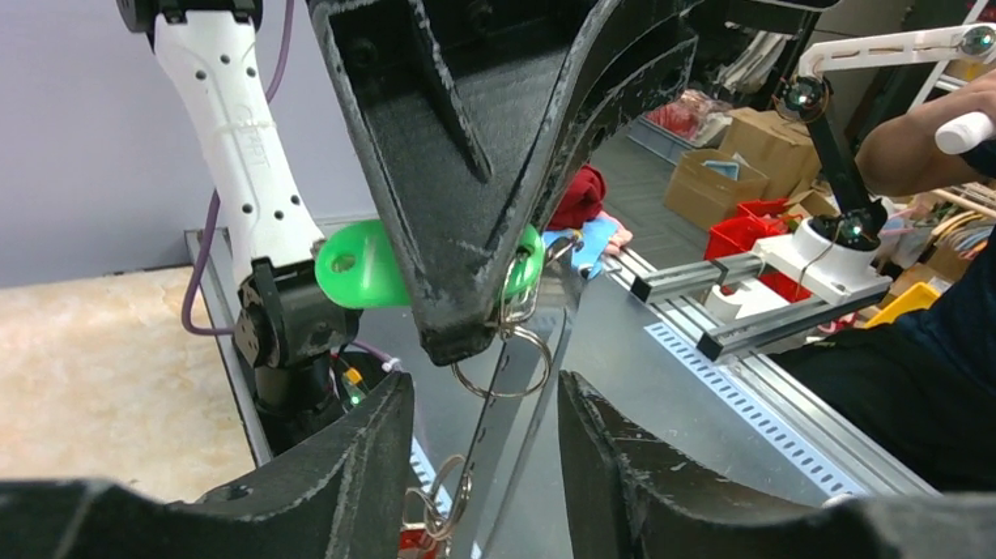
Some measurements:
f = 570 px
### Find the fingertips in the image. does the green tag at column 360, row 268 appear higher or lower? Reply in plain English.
In the image, the green tag at column 360, row 268 appears higher than the fingertips.

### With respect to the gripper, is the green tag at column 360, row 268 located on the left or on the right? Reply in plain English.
The lateral correction needed for the green tag at column 360, row 268 is to the left.

